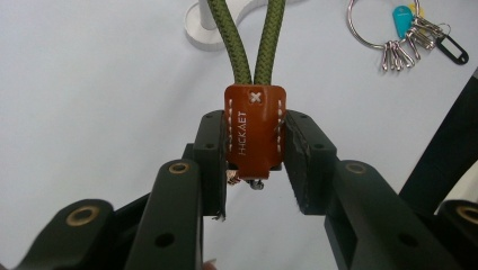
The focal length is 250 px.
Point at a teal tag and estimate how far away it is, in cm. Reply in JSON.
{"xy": [403, 12], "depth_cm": 30.4}
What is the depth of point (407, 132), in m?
0.281
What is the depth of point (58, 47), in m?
0.266
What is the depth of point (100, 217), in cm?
5.8
